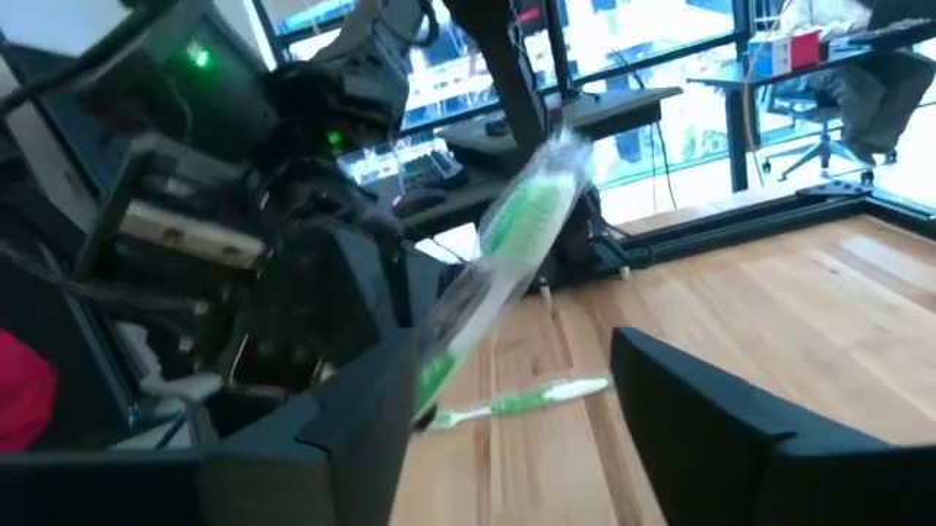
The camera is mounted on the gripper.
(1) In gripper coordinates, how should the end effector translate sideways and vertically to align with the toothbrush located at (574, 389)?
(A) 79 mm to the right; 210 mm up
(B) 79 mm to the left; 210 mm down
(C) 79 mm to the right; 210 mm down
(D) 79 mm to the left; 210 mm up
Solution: (C) 79 mm to the right; 210 mm down
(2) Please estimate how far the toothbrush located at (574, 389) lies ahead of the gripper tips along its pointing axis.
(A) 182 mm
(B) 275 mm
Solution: (B) 275 mm
